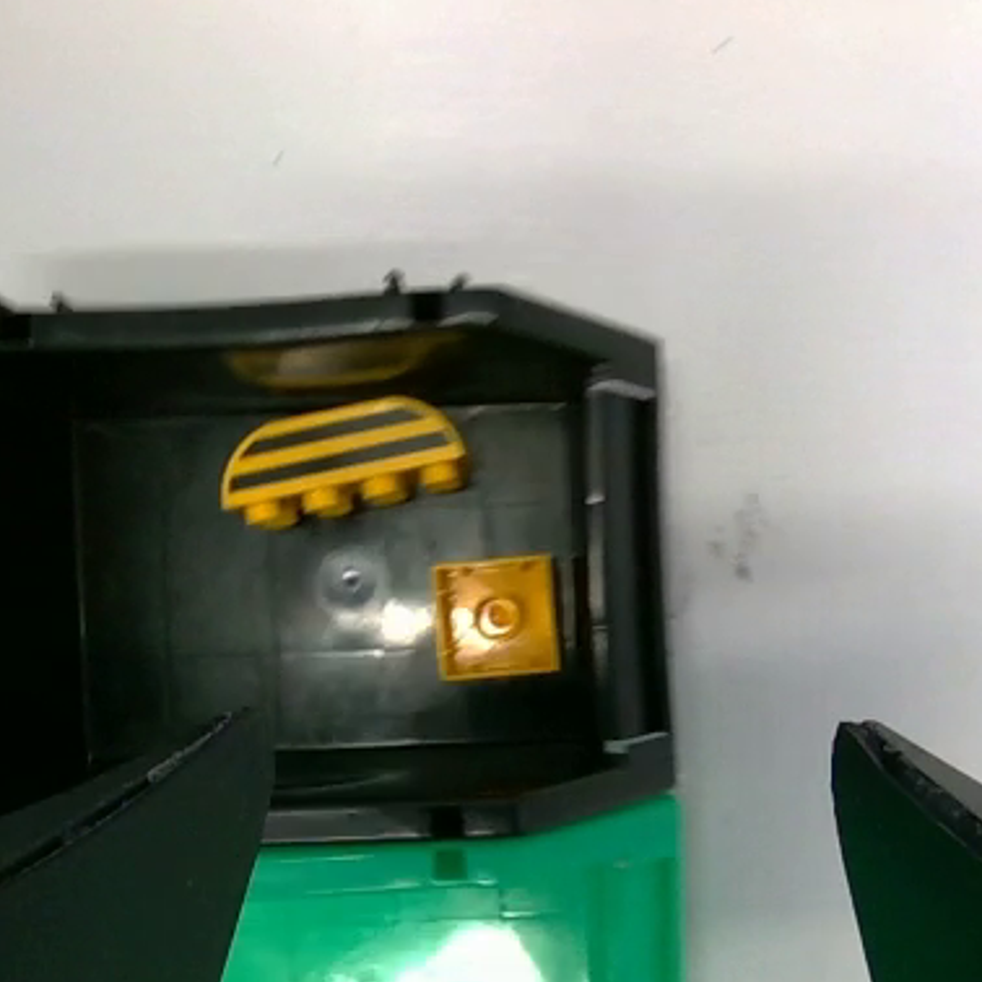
If you resized a life-size image of the yellow lego seen at (375, 450) to match the actual dimensions of the black container seen at (68, 596), would you be enlarging it?
Yes.
If both were equally far from the lens, would the black container seen at (68, 596) block more of the view behind it than the yellow lego seen at (375, 450)?
Yes.
Which way does the black container seen at (68, 596) travel if it's shoved outward, away from the photo's middle, left or right?
Left.
Once the photo is flipped left to right, which side of the frame holds the black container seen at (68, 596), left or right?
Right.
